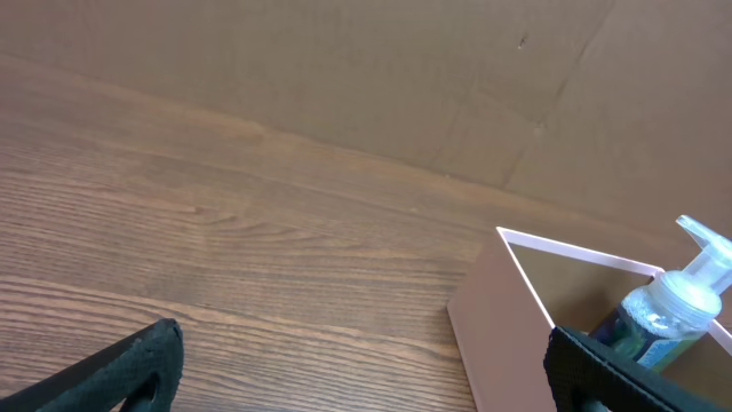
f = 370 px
Looking through the camera, the box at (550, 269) is about 36.0 cm away.
The lateral correction needed for the box is to the right.
